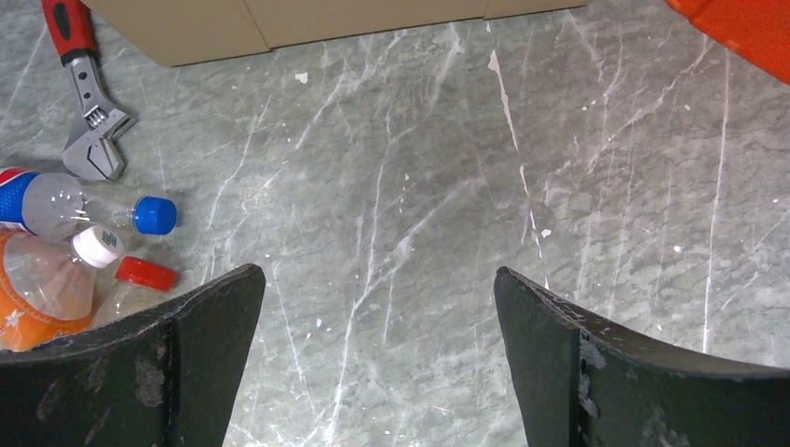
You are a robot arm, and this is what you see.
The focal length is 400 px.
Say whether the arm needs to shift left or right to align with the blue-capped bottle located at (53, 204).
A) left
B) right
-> A
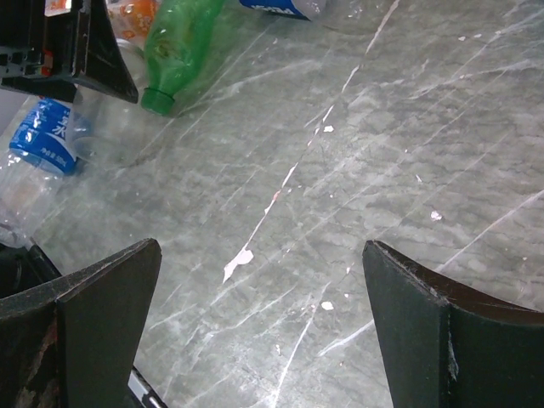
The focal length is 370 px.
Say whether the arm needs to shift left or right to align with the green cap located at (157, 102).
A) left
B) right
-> A
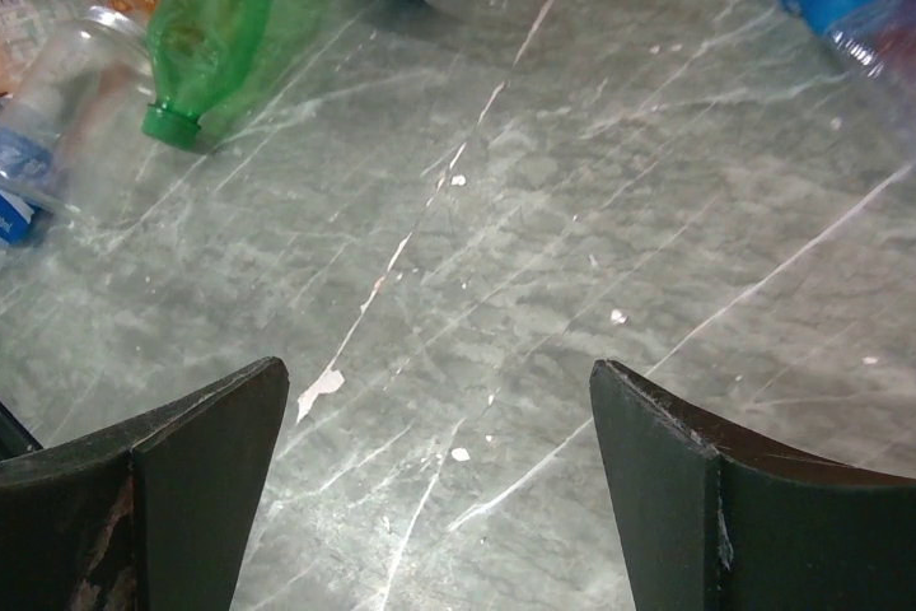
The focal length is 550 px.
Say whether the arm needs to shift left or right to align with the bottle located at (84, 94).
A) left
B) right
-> A
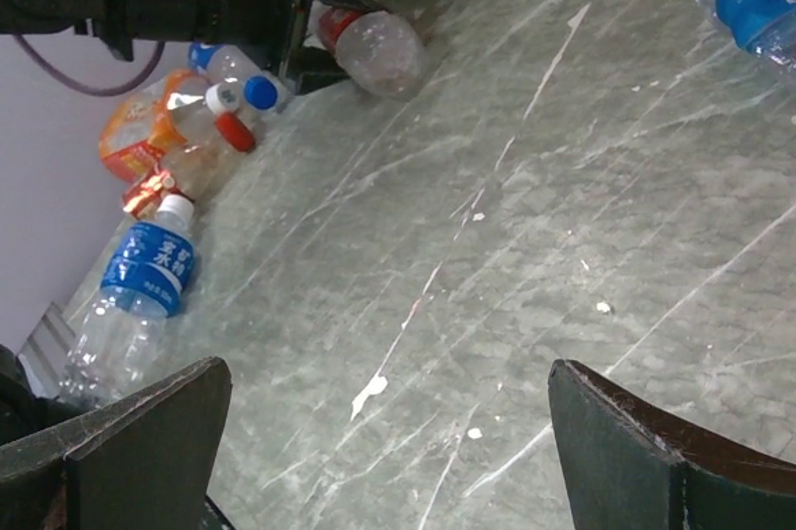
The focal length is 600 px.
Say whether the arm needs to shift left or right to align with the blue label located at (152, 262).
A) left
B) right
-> A
